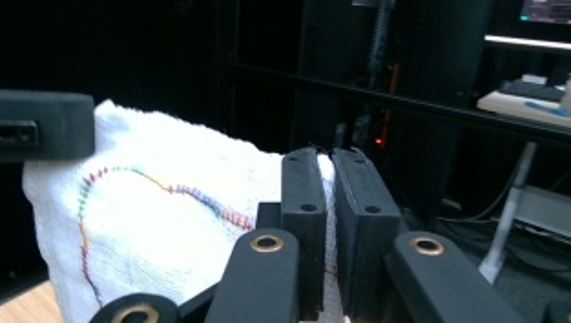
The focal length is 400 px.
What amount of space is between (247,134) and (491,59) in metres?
1.139

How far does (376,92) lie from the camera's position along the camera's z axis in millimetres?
1110

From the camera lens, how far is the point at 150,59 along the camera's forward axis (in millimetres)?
1319

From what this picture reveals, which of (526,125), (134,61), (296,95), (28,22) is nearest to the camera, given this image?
(526,125)

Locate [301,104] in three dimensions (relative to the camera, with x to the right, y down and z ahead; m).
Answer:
(0.062, -0.210, 1.481)

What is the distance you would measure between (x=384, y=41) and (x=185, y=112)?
41.00 inches

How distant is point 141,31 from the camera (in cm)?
126.9

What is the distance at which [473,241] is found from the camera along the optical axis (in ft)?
5.808

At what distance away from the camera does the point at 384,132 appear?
208.4 cm

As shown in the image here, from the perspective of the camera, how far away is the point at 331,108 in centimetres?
155.8

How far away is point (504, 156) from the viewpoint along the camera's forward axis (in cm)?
177.5

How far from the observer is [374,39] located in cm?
191.5

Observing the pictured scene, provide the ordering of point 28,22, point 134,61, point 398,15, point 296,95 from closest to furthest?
point 28,22, point 134,61, point 296,95, point 398,15

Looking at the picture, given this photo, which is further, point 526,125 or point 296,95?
point 296,95

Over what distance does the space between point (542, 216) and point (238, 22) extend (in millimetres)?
1324

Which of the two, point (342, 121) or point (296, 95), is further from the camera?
point (342, 121)

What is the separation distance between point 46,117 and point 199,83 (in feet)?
4.604

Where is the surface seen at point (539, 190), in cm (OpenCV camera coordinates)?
(92.7, 10.7, 142.4)

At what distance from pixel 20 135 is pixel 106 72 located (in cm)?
119.9

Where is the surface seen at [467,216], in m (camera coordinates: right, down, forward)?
(0.904, 0.271, 1.939)

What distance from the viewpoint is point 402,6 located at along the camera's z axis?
186.5 cm

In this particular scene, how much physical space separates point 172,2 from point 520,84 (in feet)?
3.830

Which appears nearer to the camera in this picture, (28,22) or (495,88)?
(28,22)
